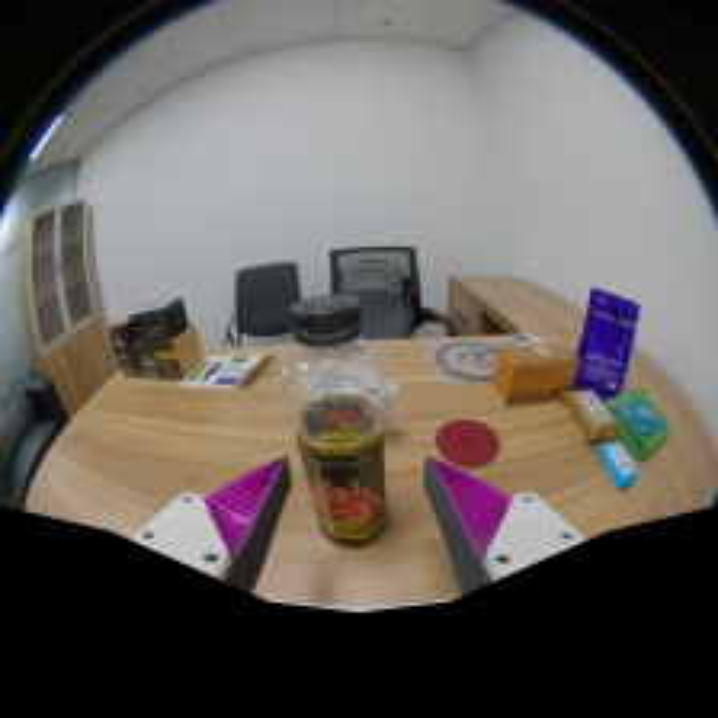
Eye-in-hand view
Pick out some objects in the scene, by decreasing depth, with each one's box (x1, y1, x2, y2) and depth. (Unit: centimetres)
- black office chair: [224, 263, 301, 346]; 143.1 cm
- black office chair: [330, 247, 458, 340]; 117.5 cm
- black box: [131, 298, 189, 343]; 47.2 cm
- orange cardboard box: [490, 343, 580, 404]; 37.4 cm
- red round coaster: [436, 420, 500, 468]; 34.2 cm
- plastic bottle: [282, 295, 397, 545]; 15.6 cm

